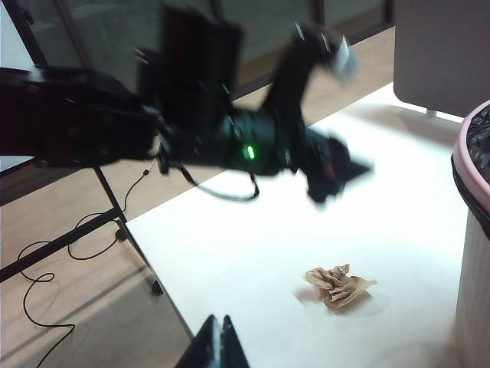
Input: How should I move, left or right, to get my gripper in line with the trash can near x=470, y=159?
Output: right
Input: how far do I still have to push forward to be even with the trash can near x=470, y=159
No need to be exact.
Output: 170 mm
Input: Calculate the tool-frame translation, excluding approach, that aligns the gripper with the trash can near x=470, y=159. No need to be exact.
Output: 168 mm right / 38 mm down
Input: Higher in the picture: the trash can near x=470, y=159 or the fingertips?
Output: the trash can near x=470, y=159
